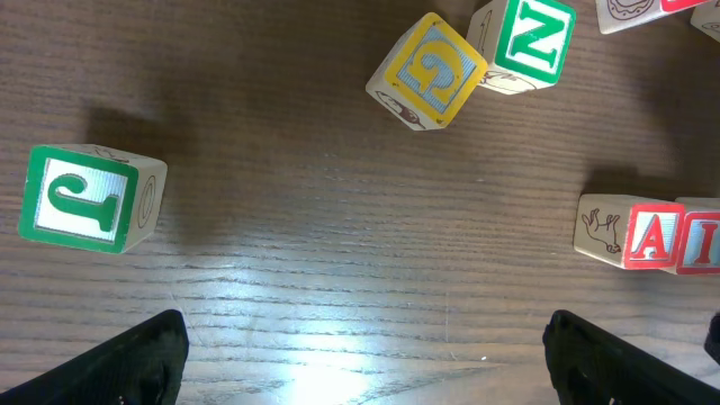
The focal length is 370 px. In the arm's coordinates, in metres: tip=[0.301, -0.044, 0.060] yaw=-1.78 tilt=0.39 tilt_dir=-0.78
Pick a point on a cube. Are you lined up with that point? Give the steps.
Cube: pixel (425, 78)
Going straight down, the gripper lands at: (325, 257)
Gap right in the picture ≈ 0.031 m
Gap up in the picture ≈ 0.073 m
Picture right, in the arm's axes = (cos(yaw), sin(yaw)) = (cos(-1.78), sin(-1.78)) = (-0.208, -0.978)
Picture up, in the arm's axes = (-sin(yaw), cos(yaw)) = (0.978, -0.208)
Move = gap right × picture right + gap up × picture up = 0.031 × (-0.208, -0.978) + 0.073 × (0.978, -0.208) = (0.065, -0.046) m
Goal = tip + move = (0.301, -0.044) + (0.065, -0.046) = (0.366, -0.090) m
Distance to move = √(0.065² + (-0.046)²) = 0.080 m
Lined up (within 0.02 m)? 0.080 ≥ 0.02, so no
